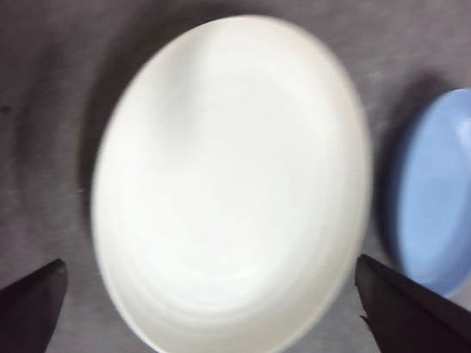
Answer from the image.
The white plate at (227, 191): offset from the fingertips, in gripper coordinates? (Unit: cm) right 0.8 cm, down 2.5 cm and forward 12.0 cm
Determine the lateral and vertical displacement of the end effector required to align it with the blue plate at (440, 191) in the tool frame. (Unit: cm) right 21.9 cm and down 7.8 cm
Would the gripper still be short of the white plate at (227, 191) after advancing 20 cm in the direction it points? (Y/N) N
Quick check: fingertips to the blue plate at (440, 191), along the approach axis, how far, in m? about 0.246 m
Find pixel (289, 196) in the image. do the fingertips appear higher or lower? lower
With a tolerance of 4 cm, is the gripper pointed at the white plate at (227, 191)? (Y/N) Y
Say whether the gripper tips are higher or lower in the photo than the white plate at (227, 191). lower
